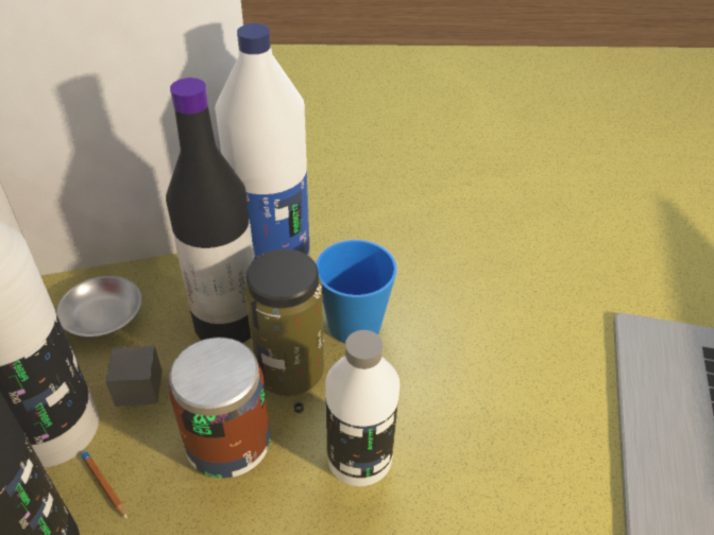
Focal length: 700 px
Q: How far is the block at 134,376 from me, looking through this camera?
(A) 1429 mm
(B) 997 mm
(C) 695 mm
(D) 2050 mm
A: (C)
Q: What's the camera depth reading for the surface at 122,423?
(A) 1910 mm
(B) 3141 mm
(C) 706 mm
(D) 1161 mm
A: (C)
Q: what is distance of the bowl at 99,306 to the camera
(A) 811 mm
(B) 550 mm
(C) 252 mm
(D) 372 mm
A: (A)
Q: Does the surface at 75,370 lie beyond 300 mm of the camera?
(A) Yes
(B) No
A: (A)
